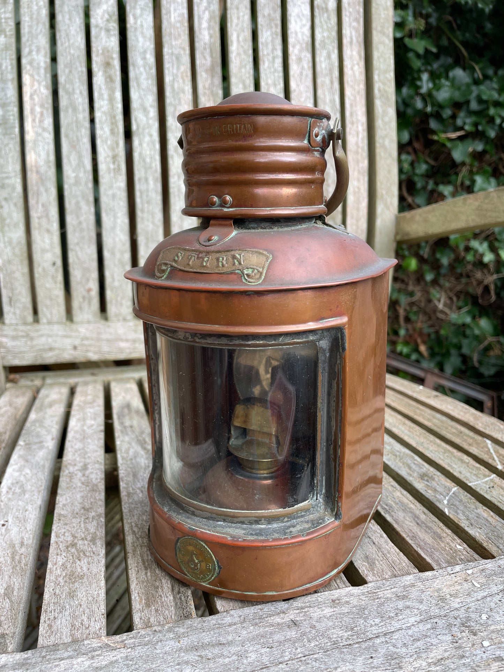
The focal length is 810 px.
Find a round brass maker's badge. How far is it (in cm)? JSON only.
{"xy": [196, 560], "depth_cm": 42.7}
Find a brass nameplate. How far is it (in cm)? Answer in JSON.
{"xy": [214, 263], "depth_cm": 39.3}
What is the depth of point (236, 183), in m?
0.409
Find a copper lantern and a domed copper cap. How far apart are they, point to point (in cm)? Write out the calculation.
Copper lantern: pixel (263, 359), depth ≈ 41.6 cm
Domed copper cap: pixel (258, 158), depth ≈ 40.5 cm
Offset across the image ≈ 10.0 cm
Depth offset = 41.6 − 40.5 = 1.1 cm
Total distance = √(offset across the image² + depth offset²) = √(10.0² + 1.1²) = 10.1 cm
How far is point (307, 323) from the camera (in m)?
0.394
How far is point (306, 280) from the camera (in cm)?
38.9
